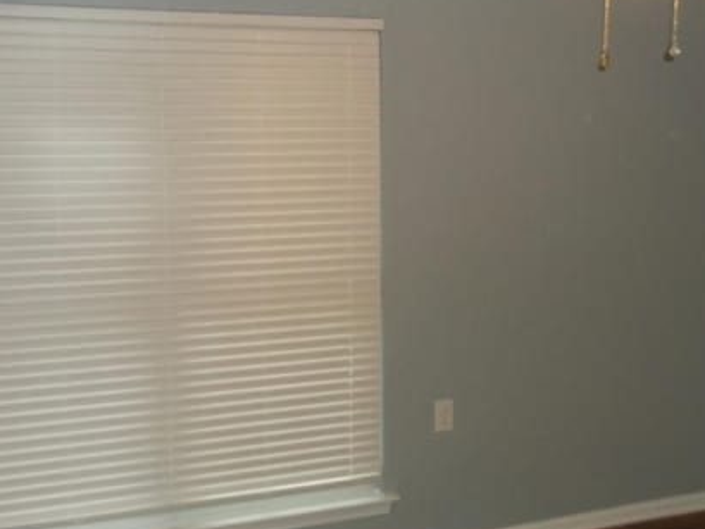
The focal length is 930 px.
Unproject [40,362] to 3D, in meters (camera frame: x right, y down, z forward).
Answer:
(-0.97, 0.31, 2.96)

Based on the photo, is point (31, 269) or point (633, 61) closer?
point (31, 269)

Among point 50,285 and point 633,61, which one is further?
point 633,61

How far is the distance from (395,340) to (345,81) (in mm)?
939

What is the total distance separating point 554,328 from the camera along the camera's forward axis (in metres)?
3.61

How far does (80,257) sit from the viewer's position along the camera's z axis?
2.98 metres

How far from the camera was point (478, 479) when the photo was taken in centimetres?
357

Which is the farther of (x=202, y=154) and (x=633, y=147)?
(x=633, y=147)

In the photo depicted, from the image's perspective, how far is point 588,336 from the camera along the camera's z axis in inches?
145

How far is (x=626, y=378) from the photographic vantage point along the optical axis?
377cm

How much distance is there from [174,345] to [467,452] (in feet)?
3.92

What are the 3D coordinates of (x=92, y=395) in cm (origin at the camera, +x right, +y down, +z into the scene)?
(-83, 42, 304)

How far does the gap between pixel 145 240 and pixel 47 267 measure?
12.2 inches

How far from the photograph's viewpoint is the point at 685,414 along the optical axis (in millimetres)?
3901

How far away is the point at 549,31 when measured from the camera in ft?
11.3

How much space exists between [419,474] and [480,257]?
840 millimetres

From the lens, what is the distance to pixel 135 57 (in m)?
2.96

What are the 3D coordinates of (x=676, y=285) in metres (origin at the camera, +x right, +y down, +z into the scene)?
(1.34, 0.09, 3.80)

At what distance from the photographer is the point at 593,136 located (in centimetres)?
359

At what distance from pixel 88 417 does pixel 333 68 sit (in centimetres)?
141

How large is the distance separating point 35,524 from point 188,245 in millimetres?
1008
